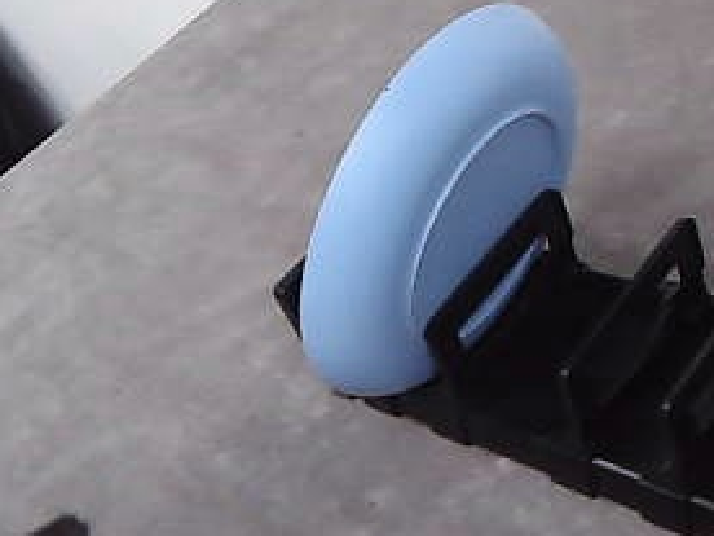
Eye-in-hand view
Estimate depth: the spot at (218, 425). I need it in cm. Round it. 66 cm
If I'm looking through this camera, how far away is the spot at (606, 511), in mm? 509 mm
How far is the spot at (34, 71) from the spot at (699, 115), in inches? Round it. 51 in
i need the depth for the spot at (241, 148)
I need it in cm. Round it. 88 cm
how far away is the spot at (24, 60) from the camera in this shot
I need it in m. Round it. 1.79 m
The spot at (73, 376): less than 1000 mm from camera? yes
